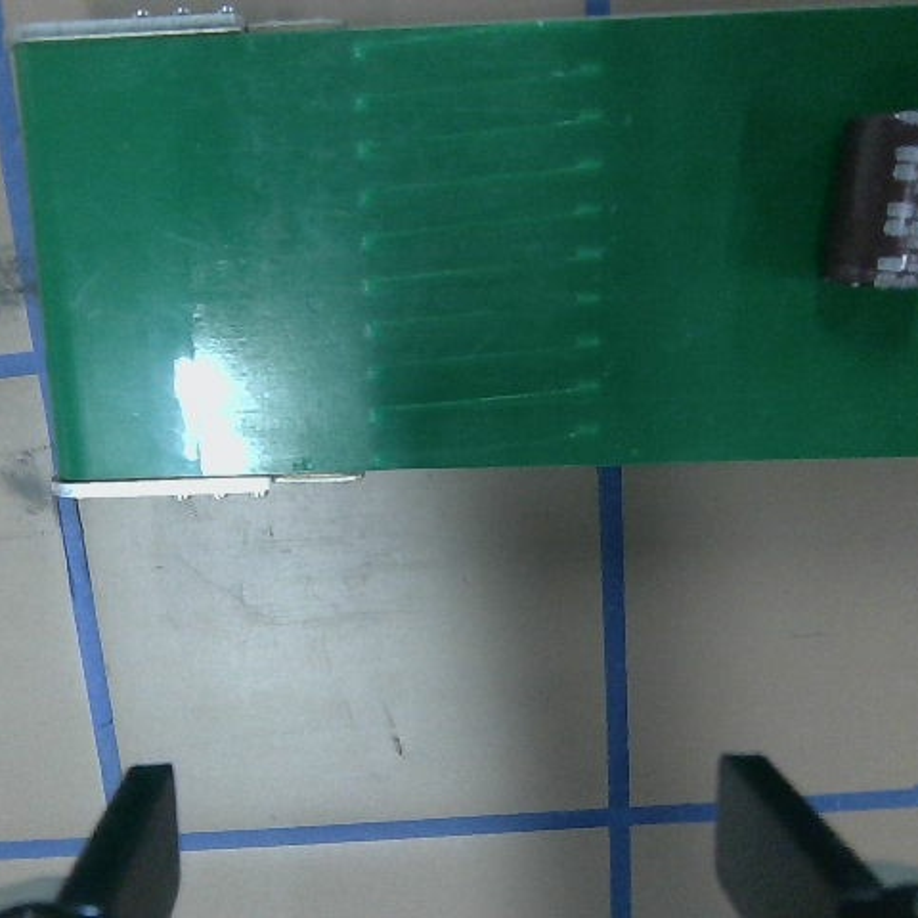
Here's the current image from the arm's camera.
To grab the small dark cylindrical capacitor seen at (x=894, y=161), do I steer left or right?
right
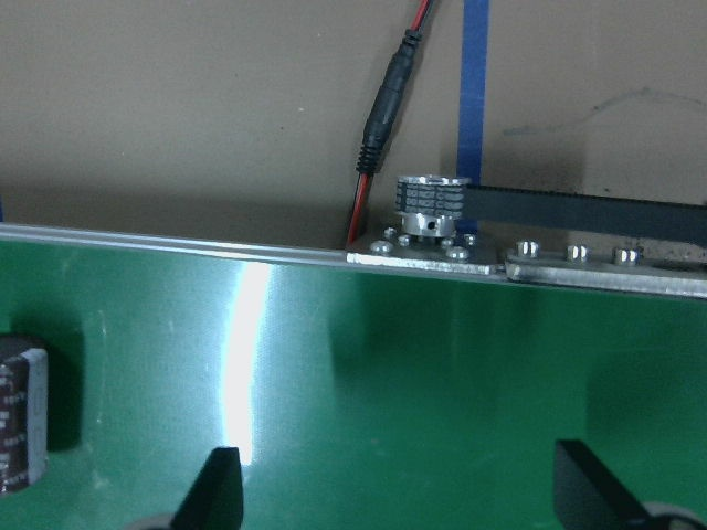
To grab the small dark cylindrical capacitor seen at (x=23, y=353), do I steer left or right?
left
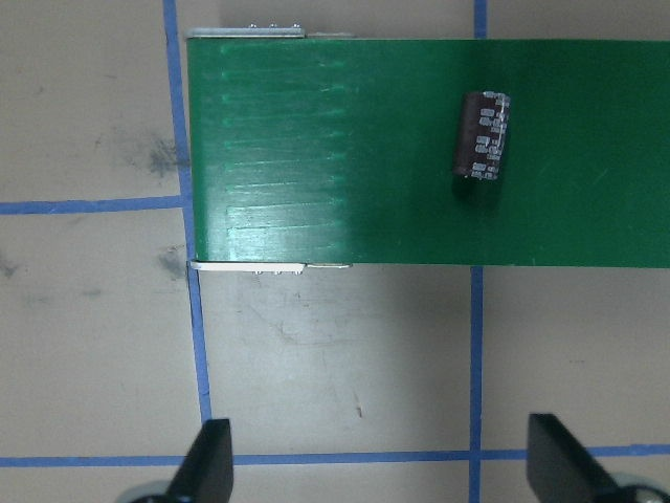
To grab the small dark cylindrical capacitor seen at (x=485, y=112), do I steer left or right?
right
